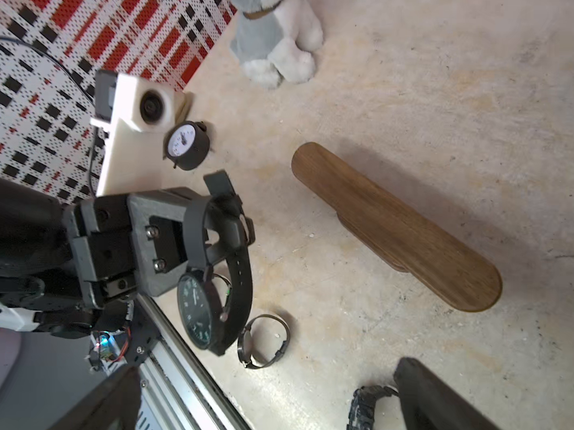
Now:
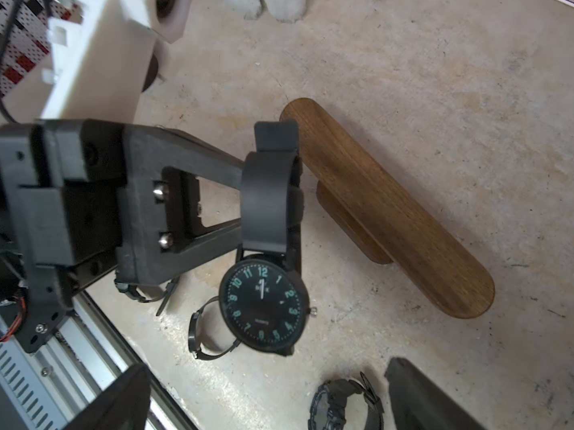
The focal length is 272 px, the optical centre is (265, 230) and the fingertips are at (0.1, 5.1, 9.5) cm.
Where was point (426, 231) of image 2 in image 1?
[423, 233]
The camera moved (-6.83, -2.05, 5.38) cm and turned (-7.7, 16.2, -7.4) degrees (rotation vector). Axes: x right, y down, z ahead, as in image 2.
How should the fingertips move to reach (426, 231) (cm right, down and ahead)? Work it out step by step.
In image 1: (423, 233)
Lens distortion: small
Without the rotation = (423, 233) rotated by (7.7, -16.2, 7.4) degrees = (334, 211)
Disparity in x = 334 − 426 = -92 px
Pixels from centre = 334 − 265 = 69 px
Depth = (focal length × move right − pixels from centre × move ahead) ÷ disparity = (272 × (-6.83) − 69 × 5.38) ÷ (-92) = (-1857.76 − 371.22) ÷ (-92) = -2228.98 ÷ (-92) = 24.2 cm
Right of the camera = (x − centre x) × depth ÷ focal length = (426 − 265) × 24.2 ÷ 272 = 14.3 cm
Down from the camera = (y − centre y) × depth ÷ focal length = (231 − 230) × 24.2 ÷ 272 = 0.1 cm
Offset = (right, down, depth) − fingertips = (14.3, 0.1, 24.2) − (0.1, 5.1, 9.5) = (14.2, -5.0, 14.7) cm
Between the fingers? no
